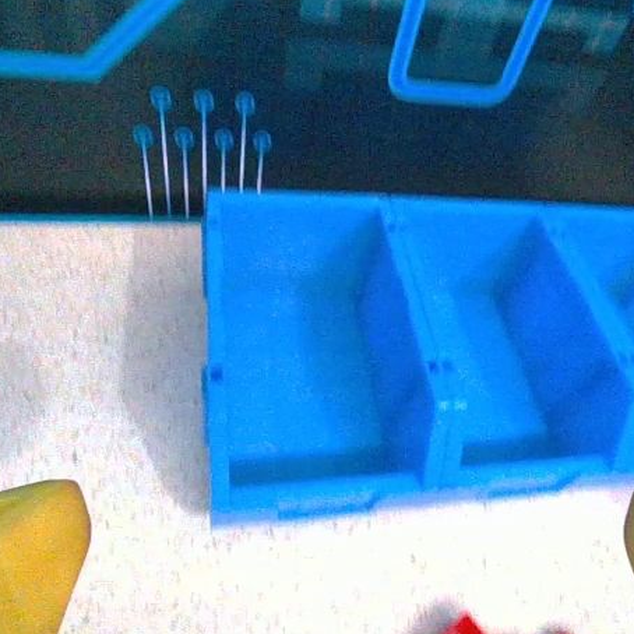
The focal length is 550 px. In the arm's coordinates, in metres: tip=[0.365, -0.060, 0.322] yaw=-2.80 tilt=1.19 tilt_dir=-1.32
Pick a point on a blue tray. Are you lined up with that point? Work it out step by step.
Blue tray: at (412, 351)
Going straight down, the gripper lands: below the image
Gap right in the image ≈ 0.090 m
Gap up in the image ≈ 0.203 m
Image right, in the arm's axes = (cos(yaw), sin(yaw)) = (cos(-2.80), sin(-2.80)) = (-0.942, -0.335)
Image up, in the arm's axes = (-sin(yaw), cos(yaw)) = (0.335, -0.942)
Move = gap right × image right + gap up × image up = 0.090 × (-0.942, -0.335) + 0.203 × (0.335, -0.942) = (-0.017, -0.221) m
New position = tip + move = (0.365, -0.060) + (-0.017, -0.221) = (0.348, -0.281) m
Length of the move = √((-0.017)² + (-0.221)²) = 0.222 m
Lined up (within 0.02 m)? 0.222 ≥ 0.02, so no
